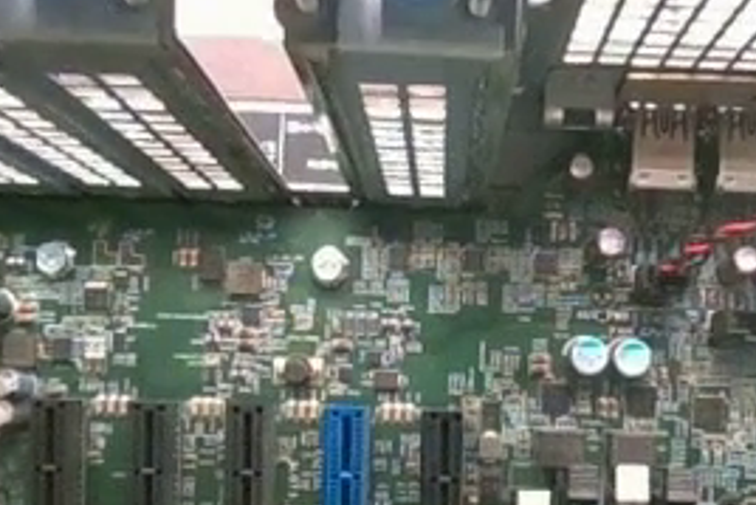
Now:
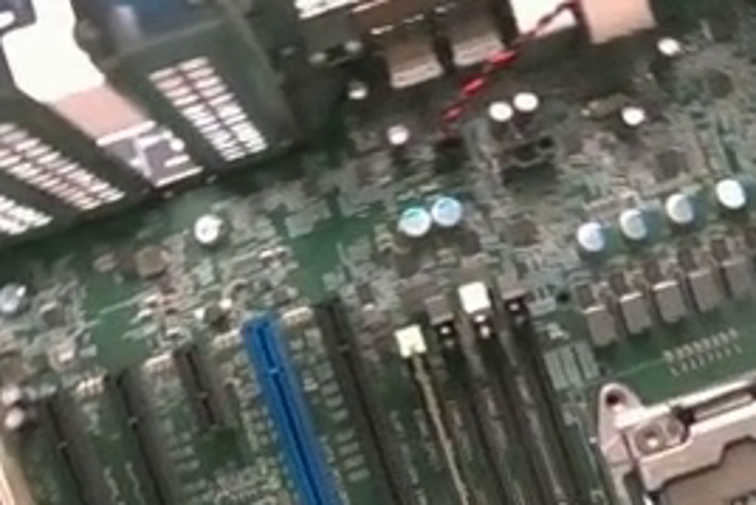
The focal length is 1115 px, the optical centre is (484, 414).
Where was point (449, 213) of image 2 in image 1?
[636, 360]
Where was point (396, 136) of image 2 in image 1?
[607, 242]
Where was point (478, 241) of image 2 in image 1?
[653, 403]
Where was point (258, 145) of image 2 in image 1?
[434, 189]
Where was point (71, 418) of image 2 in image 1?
[72, 435]
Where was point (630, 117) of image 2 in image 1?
out of view
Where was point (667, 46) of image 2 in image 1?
out of view
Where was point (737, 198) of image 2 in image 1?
out of view
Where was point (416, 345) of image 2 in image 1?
out of view
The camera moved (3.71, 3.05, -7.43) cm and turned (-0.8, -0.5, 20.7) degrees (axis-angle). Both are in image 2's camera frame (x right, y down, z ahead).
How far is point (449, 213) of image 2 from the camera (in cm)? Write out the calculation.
Match in image 1: (636, 360)
Lens distortion: small
Without the rotation = (636, 360) rotated by (0.8, 0.5, -20.7) degrees = (614, 293)
Disparity in x = 614 - 449 = 165 px
Pixels from centre = 614 - 484 = 130 px
Depth = (focal length · move right - pixels from centre · move ahead) / disparity = (1115 · 3.71 - 130 · (-7.43)) / 165 = (4136.65 - (-965.9)) / 165 = 5102.55 / 165 = 30.9 cm
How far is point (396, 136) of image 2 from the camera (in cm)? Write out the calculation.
Match in image 1: (607, 242)
Lens distortion: small
Without the rotation = (607, 242) rotated by (0.8, 0.5, -20.7) degrees = (545, 192)
Disparity in x = 545 - 396 = 149 px
Pixels from centre = 545 - 484 = 61 px
Depth = (focal length · move right - pixels from centre · move ahead) / disparity = (1115 · 3.71 - 61 · (-7.43)) / 149 = (4136.65 - (-453.23)) / 149 = 4589.88 / 149 = 30.8 cm
